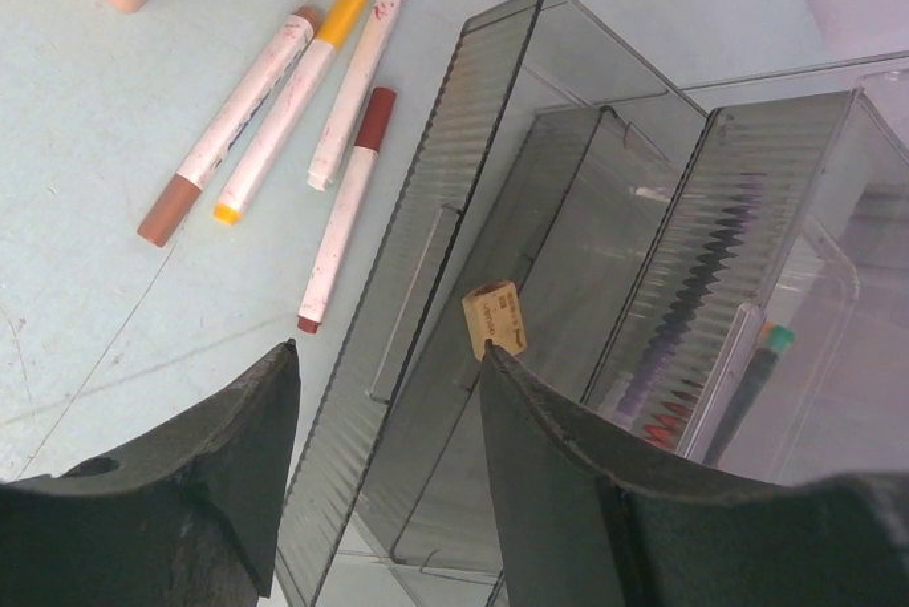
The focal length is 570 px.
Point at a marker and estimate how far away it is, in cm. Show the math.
Location: (289, 41)
Edges: (147, 239), (313, 8)
Apparent size = √((313 − 147)² + (239 − 8)²) = 284 px
Real size ≈ 12.5 cm
Distance = focal length × real size ÷ apparent size = 570 × 12.5 ÷ 284 = 25.1 cm
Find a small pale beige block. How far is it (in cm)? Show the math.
Location: (494, 315)
Edges: (468, 326), (520, 314)
Apparent size = √((520 − 468)² + (326 − 314)²) = 53 px
Real size ≈ 2.4 cm
Distance = focal length × real size ÷ apparent size = 570 × 2.4 ÷ 53 = 25.8 cm
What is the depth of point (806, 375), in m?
0.315
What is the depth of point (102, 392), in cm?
24.6
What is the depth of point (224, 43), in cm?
24.4
